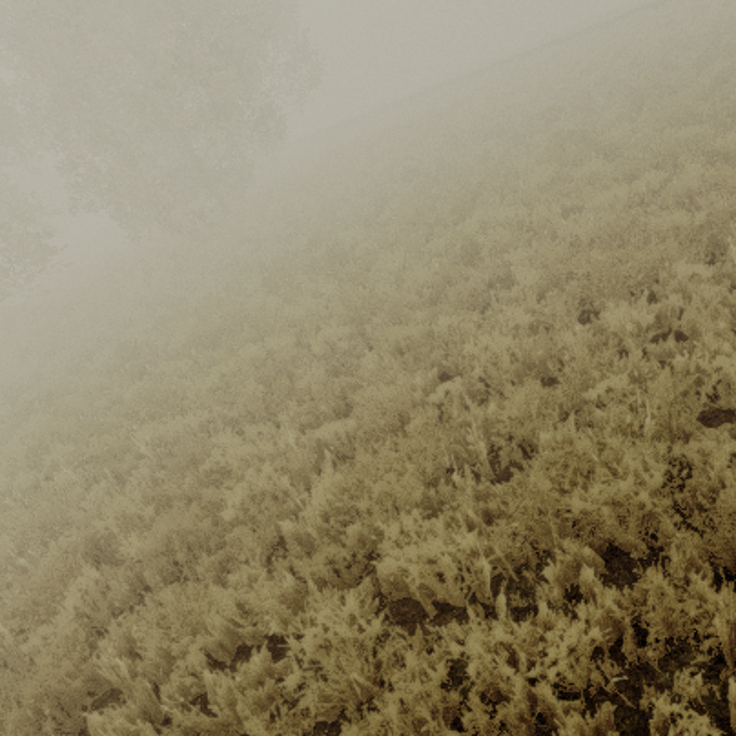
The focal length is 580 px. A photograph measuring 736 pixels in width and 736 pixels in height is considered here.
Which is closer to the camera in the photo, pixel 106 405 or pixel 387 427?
pixel 387 427

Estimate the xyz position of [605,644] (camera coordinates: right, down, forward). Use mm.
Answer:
(1418, 1642, 3353)

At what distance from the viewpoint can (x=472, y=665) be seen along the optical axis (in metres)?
3.06

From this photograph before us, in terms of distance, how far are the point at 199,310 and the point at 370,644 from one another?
1032cm

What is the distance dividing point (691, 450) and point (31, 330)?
20.1m

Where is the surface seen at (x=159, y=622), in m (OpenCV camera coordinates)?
(-1.78, 2.19, 5.05)

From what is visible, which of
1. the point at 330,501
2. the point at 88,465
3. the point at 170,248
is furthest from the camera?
the point at 170,248

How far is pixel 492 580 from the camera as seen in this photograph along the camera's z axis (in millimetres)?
4163

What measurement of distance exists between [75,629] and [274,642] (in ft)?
6.38

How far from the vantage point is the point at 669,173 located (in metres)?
8.88

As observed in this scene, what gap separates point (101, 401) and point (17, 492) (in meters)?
2.44

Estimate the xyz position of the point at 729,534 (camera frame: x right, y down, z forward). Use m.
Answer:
(2.15, 0.99, 3.33)

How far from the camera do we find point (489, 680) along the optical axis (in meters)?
3.21

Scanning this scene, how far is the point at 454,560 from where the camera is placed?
4.18m

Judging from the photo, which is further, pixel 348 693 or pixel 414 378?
pixel 414 378

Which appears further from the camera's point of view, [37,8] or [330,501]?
[37,8]

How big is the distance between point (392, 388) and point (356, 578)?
6.71ft

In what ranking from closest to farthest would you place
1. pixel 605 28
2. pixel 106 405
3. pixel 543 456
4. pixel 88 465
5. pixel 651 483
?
pixel 651 483 < pixel 543 456 < pixel 88 465 < pixel 106 405 < pixel 605 28

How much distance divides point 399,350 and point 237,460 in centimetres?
262

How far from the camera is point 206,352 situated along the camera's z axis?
33.8 feet

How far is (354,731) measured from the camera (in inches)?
124

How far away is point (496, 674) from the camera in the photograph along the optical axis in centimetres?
338

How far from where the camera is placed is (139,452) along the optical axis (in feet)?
27.2
